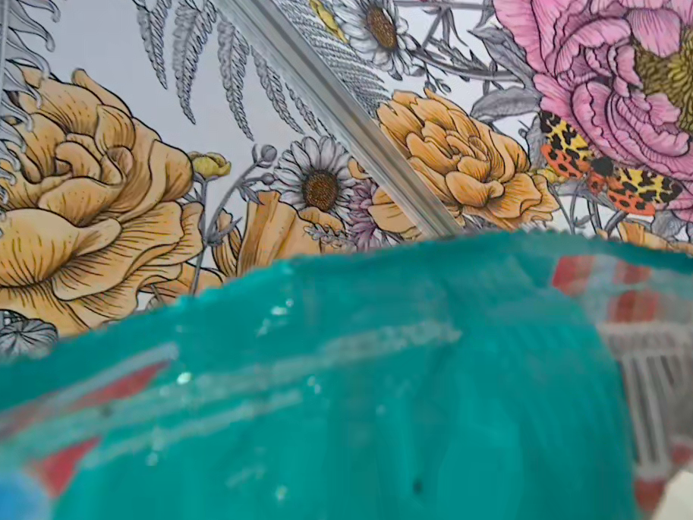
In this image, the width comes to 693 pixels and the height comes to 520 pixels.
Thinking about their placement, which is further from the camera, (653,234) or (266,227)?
(266,227)

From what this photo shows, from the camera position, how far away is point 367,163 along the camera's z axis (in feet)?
2.554

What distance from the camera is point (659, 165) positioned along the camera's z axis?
41.8 centimetres

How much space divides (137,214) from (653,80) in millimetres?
560

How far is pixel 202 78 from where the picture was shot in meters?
0.671

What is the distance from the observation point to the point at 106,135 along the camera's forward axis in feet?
2.090

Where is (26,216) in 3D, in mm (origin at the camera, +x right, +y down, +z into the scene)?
(-306, -43, 618)

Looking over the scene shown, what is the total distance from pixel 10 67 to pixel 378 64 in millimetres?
356

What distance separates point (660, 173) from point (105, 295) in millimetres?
602

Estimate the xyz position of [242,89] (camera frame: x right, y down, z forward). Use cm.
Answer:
(-12.0, -20.0, 69.3)

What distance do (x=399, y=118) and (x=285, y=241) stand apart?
0.220 metres

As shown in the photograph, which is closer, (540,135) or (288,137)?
(540,135)

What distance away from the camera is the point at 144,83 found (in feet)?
2.123

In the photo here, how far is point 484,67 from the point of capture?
0.492 metres

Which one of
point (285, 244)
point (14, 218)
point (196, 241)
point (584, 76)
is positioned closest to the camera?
point (584, 76)

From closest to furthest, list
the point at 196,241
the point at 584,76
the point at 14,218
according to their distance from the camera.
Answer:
the point at 584,76, the point at 14,218, the point at 196,241

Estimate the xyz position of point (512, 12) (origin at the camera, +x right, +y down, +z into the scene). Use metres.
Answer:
(0.142, -0.199, 0.413)

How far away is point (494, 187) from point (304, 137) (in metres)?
0.267

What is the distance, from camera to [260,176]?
0.713 m

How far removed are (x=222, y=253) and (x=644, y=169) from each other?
1.678 ft

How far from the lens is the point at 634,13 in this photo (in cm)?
32.8

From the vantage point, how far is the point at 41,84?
60.8 centimetres

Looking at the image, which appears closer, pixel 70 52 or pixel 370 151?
pixel 70 52
